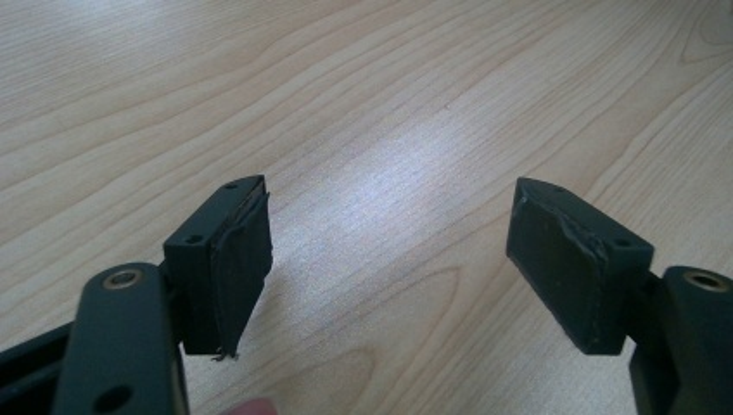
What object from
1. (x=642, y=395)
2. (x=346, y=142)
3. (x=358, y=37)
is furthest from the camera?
(x=358, y=37)

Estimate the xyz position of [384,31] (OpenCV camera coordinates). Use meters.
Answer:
(0.009, -0.085, 0.181)

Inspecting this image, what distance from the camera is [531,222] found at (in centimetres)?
9.6

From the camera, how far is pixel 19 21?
15.9 cm

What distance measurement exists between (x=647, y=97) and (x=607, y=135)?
0.04 meters

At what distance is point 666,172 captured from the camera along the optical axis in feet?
0.52

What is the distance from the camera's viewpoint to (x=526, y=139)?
6.21 inches

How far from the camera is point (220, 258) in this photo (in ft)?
0.24

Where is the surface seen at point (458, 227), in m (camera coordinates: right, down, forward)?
(0.033, 0.007, 0.134)

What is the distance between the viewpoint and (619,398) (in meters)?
0.11

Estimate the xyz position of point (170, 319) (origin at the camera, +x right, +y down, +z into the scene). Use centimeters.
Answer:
(-3.2, 1.8, 6.1)

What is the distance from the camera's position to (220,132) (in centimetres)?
14.3

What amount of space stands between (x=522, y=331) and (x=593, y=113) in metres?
0.11

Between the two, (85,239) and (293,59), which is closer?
(85,239)

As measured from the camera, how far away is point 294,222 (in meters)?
0.13

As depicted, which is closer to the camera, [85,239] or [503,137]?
[85,239]

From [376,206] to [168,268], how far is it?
7.7 centimetres

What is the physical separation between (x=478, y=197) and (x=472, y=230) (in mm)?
14

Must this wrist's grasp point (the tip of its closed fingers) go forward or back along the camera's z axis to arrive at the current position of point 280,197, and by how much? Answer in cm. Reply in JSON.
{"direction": "forward", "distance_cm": 2.5}

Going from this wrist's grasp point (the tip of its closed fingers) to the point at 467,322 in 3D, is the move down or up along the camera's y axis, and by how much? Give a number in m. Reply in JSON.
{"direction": "down", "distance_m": 0.041}

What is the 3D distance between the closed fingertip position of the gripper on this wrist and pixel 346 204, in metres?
0.03

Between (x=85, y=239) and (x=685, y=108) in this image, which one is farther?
(x=685, y=108)

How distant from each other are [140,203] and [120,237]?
0.043 ft

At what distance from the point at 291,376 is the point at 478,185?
0.09 m

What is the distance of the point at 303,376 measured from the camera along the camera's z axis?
0.11 m

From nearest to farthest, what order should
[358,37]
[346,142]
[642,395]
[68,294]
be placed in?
1. [642,395]
2. [68,294]
3. [346,142]
4. [358,37]

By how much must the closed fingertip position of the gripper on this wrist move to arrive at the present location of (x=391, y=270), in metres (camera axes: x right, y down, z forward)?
(0.003, 0.025, 0.016)
